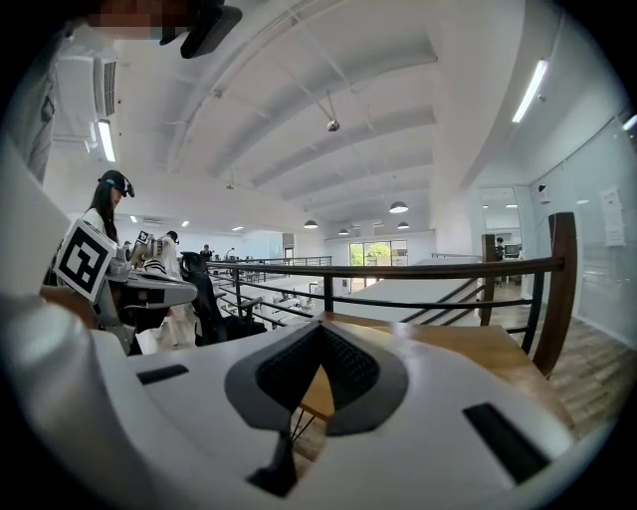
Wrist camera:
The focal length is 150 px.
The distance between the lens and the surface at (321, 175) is 16 ft.
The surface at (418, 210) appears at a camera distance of 17 ft.
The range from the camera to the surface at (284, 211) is 20 ft.
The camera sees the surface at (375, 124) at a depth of 9 ft.
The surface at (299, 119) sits 8 ft from the camera.
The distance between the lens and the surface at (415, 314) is 7 ft.
